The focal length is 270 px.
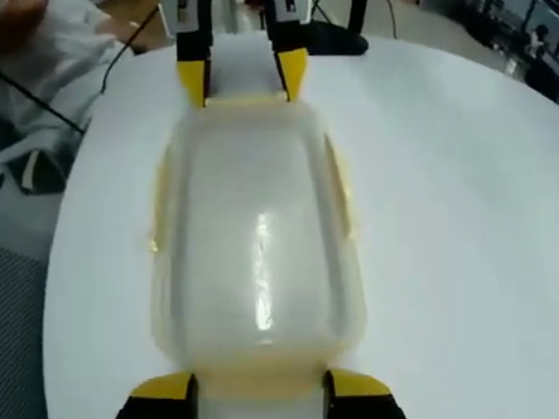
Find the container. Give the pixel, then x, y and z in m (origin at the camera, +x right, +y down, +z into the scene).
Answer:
(256,237), at (-0.013, 0.017, 0.158)

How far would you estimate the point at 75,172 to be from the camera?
0.204 meters

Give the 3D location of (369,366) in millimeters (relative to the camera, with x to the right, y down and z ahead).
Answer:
(56, 92, 134)

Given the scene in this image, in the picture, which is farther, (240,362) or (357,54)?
(357,54)

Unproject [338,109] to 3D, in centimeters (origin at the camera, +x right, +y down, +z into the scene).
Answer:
(5.7, -9.7, 23.9)

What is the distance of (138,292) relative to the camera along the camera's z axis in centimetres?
15.2

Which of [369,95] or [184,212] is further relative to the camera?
[369,95]

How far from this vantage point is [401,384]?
127 millimetres

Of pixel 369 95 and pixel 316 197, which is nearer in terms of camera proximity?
pixel 316 197

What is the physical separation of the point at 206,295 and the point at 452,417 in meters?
0.193

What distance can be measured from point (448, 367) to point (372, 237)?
0.356 ft

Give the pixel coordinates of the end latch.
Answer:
[260, 376]

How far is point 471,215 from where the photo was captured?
0.188 meters

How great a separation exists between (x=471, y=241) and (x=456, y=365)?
98mm

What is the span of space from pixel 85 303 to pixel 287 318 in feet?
0.474

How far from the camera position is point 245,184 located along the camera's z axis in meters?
0.173

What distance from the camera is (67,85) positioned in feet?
1.369

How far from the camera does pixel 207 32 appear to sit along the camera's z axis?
0.154 meters

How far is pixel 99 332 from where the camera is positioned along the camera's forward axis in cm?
13.6
